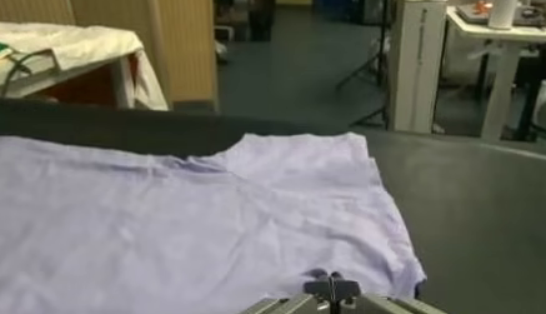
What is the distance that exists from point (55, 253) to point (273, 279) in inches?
6.90

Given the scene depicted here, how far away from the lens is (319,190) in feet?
1.294

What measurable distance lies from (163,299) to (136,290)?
23mm

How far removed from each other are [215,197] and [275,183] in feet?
0.200

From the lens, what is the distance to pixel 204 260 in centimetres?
31.2

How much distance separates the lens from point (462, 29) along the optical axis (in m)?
1.194

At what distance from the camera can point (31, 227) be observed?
14.46 inches

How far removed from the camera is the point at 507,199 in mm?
360

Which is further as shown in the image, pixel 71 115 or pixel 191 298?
pixel 71 115

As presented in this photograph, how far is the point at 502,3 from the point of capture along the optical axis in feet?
3.894

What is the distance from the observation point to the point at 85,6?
2.345 m

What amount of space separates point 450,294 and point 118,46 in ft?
3.703

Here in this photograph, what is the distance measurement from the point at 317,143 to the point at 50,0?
230.6cm

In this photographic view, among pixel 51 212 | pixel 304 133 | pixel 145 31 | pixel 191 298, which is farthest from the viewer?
pixel 145 31

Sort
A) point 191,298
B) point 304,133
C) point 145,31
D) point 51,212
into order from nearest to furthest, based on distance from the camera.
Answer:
1. point 191,298
2. point 51,212
3. point 304,133
4. point 145,31

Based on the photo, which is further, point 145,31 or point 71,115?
point 145,31

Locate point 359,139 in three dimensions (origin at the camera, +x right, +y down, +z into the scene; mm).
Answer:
(104, -21, 491)

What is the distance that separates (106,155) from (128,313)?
254mm

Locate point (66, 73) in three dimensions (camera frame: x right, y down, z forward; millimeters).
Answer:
(-480, -194, 1026)

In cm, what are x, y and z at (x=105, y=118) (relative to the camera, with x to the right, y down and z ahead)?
(-22.7, -5.2, 59.0)

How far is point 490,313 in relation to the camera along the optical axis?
0.247 meters

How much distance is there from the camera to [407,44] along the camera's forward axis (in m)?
1.196

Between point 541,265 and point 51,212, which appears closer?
point 541,265
